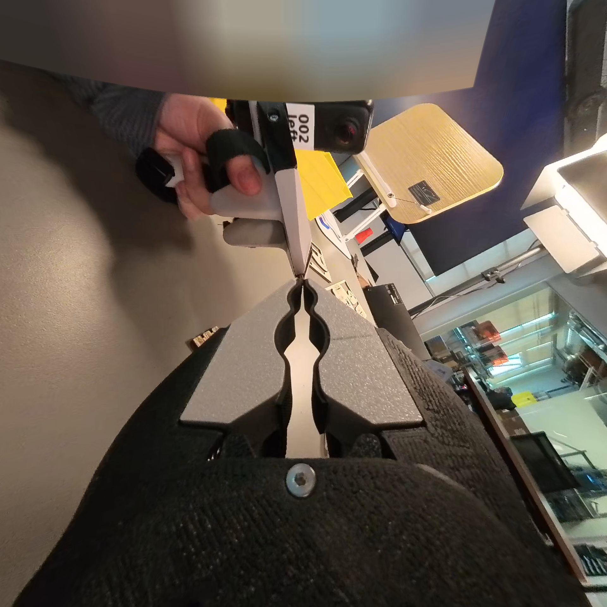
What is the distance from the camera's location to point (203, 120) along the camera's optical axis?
7.00 inches

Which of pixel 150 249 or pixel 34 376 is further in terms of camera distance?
pixel 150 249

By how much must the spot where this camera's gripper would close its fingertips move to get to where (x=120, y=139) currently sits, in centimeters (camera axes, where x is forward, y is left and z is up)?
(5.1, 14.6, 11.8)

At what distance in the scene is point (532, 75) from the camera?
127.7cm

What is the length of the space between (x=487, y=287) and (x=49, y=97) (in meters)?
5.887

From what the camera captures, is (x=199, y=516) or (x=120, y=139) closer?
(x=199, y=516)

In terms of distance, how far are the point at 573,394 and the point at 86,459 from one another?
7.146 meters

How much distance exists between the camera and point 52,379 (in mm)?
103

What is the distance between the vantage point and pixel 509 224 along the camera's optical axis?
76.56 inches

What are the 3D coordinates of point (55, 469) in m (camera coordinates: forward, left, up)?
(0.092, 0.089, -0.060)

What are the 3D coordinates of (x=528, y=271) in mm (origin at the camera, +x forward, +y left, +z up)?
(4440, -3927, 554)

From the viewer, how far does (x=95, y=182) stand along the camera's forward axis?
6.57 inches

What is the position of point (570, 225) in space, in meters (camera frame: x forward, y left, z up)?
(0.642, -0.673, 0.196)

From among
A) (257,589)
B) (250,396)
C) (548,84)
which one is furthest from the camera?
(548,84)

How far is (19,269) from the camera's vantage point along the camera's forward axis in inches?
4.41

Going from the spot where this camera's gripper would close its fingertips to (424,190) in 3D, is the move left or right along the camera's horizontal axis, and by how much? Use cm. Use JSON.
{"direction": "right", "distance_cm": 27.1}

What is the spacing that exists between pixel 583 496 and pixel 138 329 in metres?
7.093

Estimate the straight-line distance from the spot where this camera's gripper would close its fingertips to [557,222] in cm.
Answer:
84.8

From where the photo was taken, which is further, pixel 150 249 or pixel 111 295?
pixel 150 249

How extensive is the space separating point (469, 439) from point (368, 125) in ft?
0.795

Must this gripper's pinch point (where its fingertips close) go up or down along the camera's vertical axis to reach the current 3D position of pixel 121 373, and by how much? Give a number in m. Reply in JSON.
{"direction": "down", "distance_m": 0.047}

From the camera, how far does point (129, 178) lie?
19.3 centimetres

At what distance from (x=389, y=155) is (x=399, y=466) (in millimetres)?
744

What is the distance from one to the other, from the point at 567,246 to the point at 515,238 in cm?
461.8

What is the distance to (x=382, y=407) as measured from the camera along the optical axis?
0.222 feet

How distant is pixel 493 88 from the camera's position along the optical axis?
4.272ft

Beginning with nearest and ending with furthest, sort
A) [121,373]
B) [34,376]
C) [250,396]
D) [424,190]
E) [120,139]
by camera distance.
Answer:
1. [250,396]
2. [34,376]
3. [121,373]
4. [120,139]
5. [424,190]
